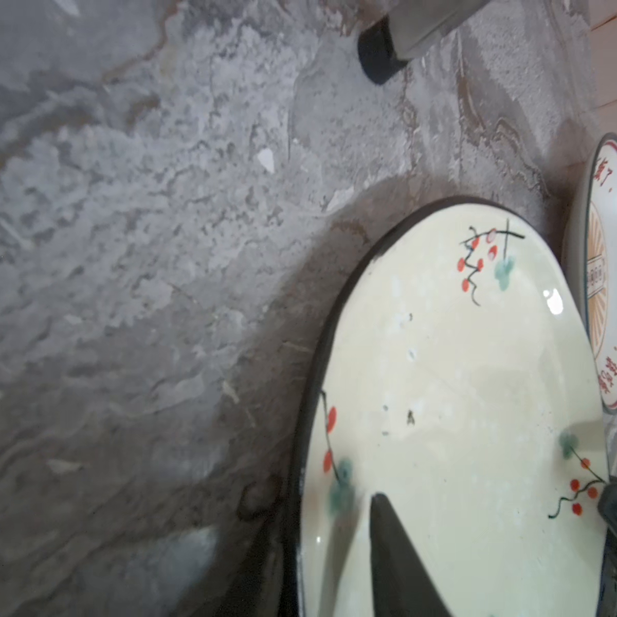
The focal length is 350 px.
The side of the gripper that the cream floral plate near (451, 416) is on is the right.
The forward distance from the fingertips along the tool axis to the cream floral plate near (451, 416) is 39 millimeters.
